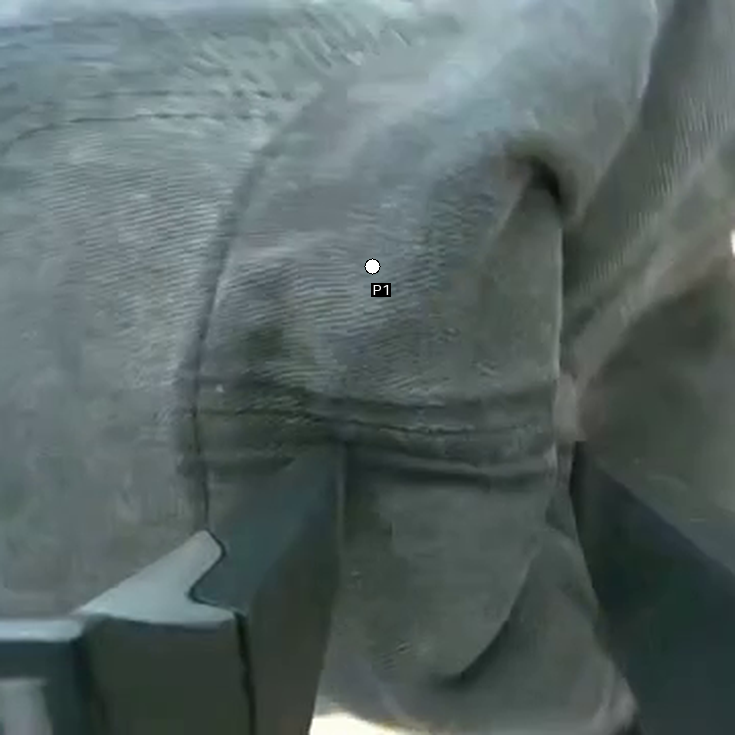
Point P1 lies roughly four centimetres from the fingertips.
